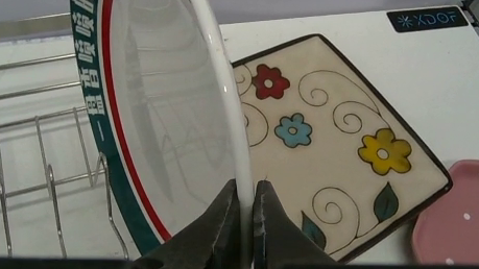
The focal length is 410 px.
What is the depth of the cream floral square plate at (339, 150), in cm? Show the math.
Actual size ≈ 21.3 cm
Edge pixels: (249, 56), (396, 225)
Size in pixels = √((396 - 249)² + (225 - 56)²) = 224 px
Depth = focal length · actual size / size in pixels = 410 · 21.3 / 224 = 39.0 cm
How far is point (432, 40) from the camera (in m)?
0.495
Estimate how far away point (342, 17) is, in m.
0.485
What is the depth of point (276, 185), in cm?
35.1
